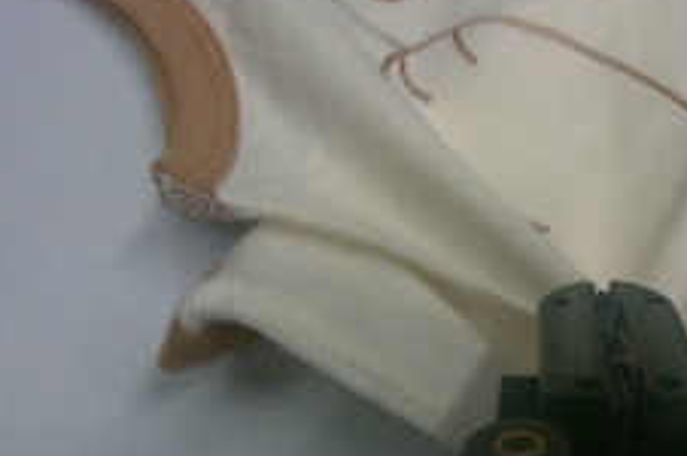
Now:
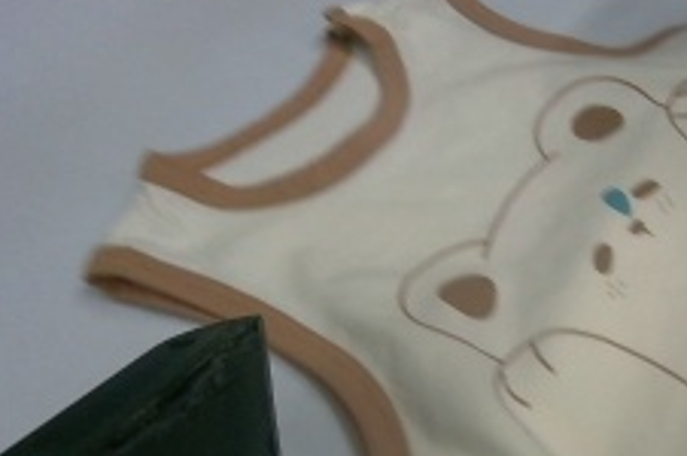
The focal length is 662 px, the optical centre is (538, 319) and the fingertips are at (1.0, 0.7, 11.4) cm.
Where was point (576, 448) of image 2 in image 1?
[490, 162]
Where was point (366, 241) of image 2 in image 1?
out of view
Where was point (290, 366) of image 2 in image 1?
[89, 2]
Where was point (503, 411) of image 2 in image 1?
[390, 92]
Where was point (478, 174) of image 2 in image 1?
out of view
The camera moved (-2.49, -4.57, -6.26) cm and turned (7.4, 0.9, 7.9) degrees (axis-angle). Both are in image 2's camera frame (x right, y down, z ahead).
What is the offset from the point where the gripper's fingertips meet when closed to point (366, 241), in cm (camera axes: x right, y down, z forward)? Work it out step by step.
In image 1: out of view, so can't triangulate
Estimated depth ≈ 24.5 cm
Right of the camera = (x − centre x) × depth ÷ focal length = (366 − 538) × 24.5 ÷ 662 = -6.4 cm
Down from the camera = (y − centre y) × depth ÷ focal length = (241 − 319) × 24.5 ÷ 662 = -2.9 cm
Offset = (right, down, depth) − fingertips = (-6.4, -2.9, 24.5) − (1.0, 0.7, 11.4) = (-7.4, -3.6, 13.1) cm
If I closed now, would that point be between the fingertips? no
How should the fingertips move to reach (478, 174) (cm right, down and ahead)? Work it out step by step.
In image 1: out of view, so can't triangulate
Estimated depth ≈ 27.0 cm
Right of the camera = (x − centre x) × depth ÷ focal length = (478 − 538) × 27.0 ÷ 662 = -2.4 cm
Down from the camera = (y − centre y) × depth ÷ focal length = (174 − 319) × 27.0 ÷ 662 = -5.9 cm
Offset = (right, down, depth) − fingertips = (-2.4, -5.9, 27.0) − (1.0, 0.7, 11.4) = (-3.4, -6.6, 15.6) cm
If I closed now, would that point be between the fingertips? no
